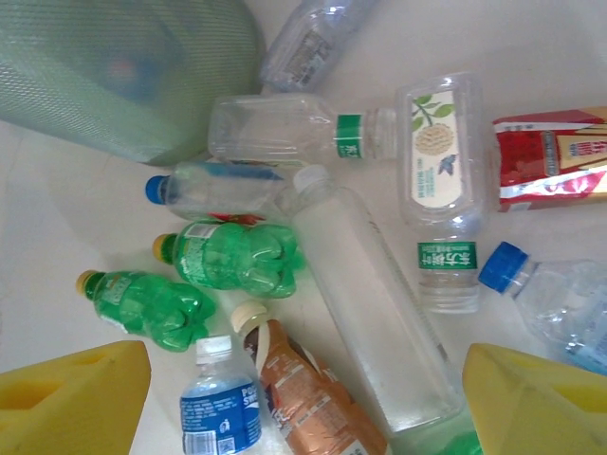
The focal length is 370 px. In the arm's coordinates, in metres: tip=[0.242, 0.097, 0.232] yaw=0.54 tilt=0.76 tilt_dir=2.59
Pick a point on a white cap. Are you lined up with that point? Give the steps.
White cap: pixel (315, 172)
Where the gripper would land if lowered vertically: (408, 323)
Gap right in the picture ≈ -0.071 m
Gap up in the picture ≈ 0.117 m
Picture right, in the arm's axes = (cos(yaw), sin(yaw)) = (cos(0.54), sin(0.54)) = (0.858, 0.514)
Picture up, in the arm's axes = (-sin(yaw), cos(yaw)) = (-0.514, 0.858)
Move = gap right × picture right + gap up × picture up = -0.071 × (0.858, 0.514) + 0.117 × (-0.514, 0.858) = (-0.121, 0.064) m
New position = tip + move = (0.242, 0.097) + (-0.121, 0.064) = (0.121, 0.161) m
Distance to move = √((-0.121)² + 0.064²) = 0.137 m
Lined up (within 0.02 m)? 0.137 ≥ 0.02, so no
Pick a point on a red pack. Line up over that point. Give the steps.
Red pack: pixel (553, 151)
Where the gripper would land if lowered vertically: (408, 323)
Gap right in the picture ≈ 0.091 m
Gap up in the picture ≈ 0.103 m
Picture right, in the arm's axes = (cos(yaw), sin(yaw)) = (cos(0.54), sin(0.54)) = (0.858, 0.514)
Picture up, in the arm's axes = (-sin(yaw), cos(yaw)) = (-0.514, 0.858)
Move = gap right × picture right + gap up × picture up = 0.091 × (0.858, 0.514) + 0.103 × (-0.514, 0.858) = (0.025, 0.135) m
New position = tip + move = (0.242, 0.097) + (0.025, 0.135) = (0.267, 0.232) m
Distance to move = √(0.025² + 0.135²) = 0.137 m
Lined up to begin with (within 0.02 m)? 0.137 ≥ 0.02, so no
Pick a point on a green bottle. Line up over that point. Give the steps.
Green bottle: pixel (153, 307)
Where the gripper would land if lowered vertically: (408, 323)
Gap right in the picture ≈ -0.221 m
Gap up in the picture ≈ 0.007 m
Picture right, in the arm's axes = (cos(yaw), sin(yaw)) = (cos(0.54), sin(0.54)) = (0.858, 0.514)
Picture up, in the arm's axes = (-sin(yaw), cos(yaw)) = (-0.514, 0.858)
Move = gap right × picture right + gap up × picture up = -0.221 × (0.858, 0.514) + 0.007 × (-0.514, 0.858) = (-0.193, -0.108) m
New position = tip + move = (0.242, 0.097) + (-0.193, -0.108) = (0.049, -0.011) m
Distance to move = √((-0.193)² + (-0.108)²) = 0.221 m
Lined up to begin with (within 0.02 m)? 0.221 ≥ 0.02, so no
